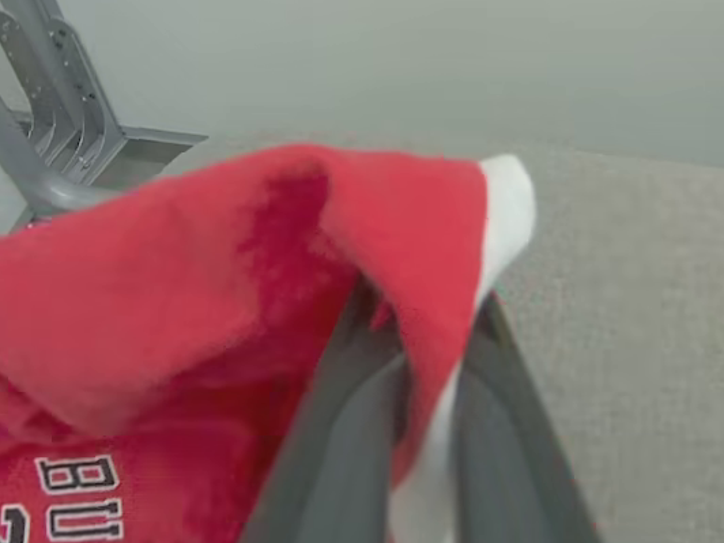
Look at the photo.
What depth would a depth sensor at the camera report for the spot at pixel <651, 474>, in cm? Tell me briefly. Estimated at 26.2 centimetres.
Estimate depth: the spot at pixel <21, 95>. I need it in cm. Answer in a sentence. Its depth is about 86.2 centimetres.
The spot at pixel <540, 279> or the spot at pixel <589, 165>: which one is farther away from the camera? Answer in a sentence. The spot at pixel <589, 165> is further.
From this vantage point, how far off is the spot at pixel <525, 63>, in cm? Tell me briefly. Depth: 66.7 centimetres.
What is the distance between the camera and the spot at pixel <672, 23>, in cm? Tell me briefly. 59.2 centimetres.
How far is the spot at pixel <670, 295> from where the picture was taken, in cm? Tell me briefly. Estimated at 31.5 centimetres.
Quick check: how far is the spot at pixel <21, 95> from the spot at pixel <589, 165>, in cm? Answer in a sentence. My estimate is 76.6 centimetres.
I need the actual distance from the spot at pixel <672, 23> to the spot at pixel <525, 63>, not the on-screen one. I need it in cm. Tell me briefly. 14.5 centimetres or so.
